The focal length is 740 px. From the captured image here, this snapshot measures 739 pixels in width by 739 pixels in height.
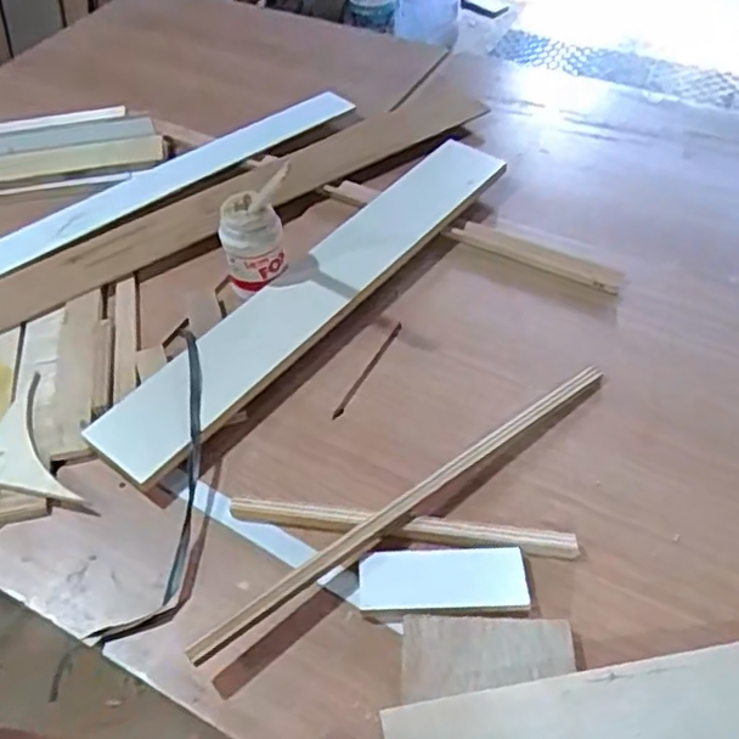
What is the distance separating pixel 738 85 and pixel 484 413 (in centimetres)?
226.3

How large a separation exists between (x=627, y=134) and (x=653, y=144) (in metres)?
0.05

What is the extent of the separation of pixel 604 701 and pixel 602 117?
95.3 cm

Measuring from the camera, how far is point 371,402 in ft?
2.88

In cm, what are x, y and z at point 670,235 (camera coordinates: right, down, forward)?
(41.8, -18.7, 102.4)

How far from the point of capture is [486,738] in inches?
23.52

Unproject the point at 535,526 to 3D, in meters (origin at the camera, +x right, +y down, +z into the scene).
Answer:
(0.173, 0.164, 0.770)

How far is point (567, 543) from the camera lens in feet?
2.40

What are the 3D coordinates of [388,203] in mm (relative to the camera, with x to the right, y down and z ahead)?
(27, -238, 1055)

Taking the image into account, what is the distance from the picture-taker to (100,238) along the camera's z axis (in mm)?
1062

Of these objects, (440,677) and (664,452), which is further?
(664,452)

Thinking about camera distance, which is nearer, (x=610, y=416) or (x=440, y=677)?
(x=440, y=677)

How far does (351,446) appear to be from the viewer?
834 mm

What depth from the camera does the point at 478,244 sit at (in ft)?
3.41

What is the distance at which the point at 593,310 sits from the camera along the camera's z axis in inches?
37.58

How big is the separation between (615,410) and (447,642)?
0.35 m

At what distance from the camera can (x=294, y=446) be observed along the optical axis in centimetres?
83.4

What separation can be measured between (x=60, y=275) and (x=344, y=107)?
539 millimetres

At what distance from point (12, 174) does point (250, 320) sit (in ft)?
1.71

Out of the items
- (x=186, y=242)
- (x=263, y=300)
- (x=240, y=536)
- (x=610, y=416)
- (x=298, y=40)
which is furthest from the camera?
(x=298, y=40)

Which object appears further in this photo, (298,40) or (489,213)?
(298,40)

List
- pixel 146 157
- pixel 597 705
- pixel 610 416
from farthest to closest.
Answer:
pixel 146 157, pixel 610 416, pixel 597 705

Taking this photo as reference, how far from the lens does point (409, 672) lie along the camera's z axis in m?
0.65
